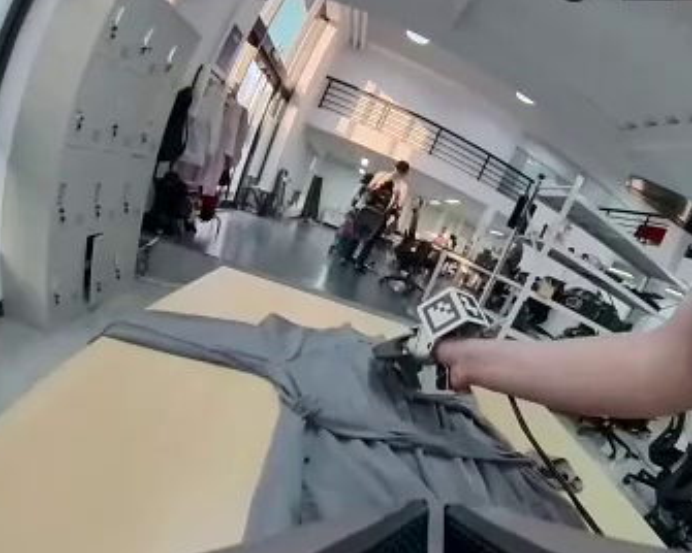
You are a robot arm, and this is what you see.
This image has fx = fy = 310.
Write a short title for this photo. Handling a garment in a bright workspace
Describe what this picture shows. An arm reaches in with a gripper device bearing a black-and-white square marker over a grey garment on a pale yellow tabletop, in a large room with lockers, shelves and a railed upper level.
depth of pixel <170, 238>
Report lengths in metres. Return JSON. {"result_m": 2.92}
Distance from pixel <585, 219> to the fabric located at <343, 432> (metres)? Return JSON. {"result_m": 2.84}
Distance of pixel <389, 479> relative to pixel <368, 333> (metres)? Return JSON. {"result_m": 0.52}
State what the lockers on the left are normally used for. They are used to store personal belongings securely.
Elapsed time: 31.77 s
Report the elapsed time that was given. 31.77 s
